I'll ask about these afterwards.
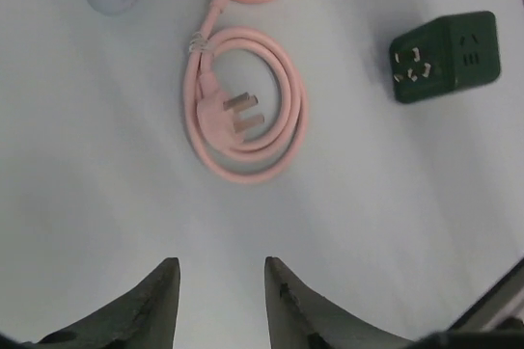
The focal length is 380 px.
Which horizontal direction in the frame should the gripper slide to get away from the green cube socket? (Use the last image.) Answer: Left.
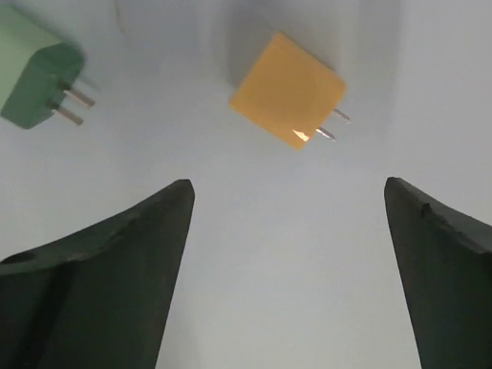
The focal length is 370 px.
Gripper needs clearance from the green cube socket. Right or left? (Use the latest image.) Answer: Right.
